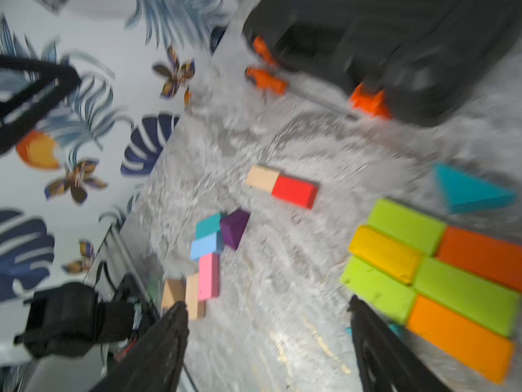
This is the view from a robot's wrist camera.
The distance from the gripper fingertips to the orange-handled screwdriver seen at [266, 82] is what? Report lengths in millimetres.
384 mm in a straight line.
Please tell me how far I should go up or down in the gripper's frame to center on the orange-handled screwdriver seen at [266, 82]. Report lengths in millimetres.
It's 60 mm up.
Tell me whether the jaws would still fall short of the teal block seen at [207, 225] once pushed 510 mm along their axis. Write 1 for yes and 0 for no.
0
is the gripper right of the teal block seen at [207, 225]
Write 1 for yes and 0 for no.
1
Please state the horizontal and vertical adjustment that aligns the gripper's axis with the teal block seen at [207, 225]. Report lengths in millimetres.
It's 107 mm left and 136 mm down in the gripper's frame.
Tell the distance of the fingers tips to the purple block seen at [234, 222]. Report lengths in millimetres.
About 244 mm straight-line.
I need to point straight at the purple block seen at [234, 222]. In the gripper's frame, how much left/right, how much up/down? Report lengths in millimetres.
Shift 55 mm left and 107 mm down.
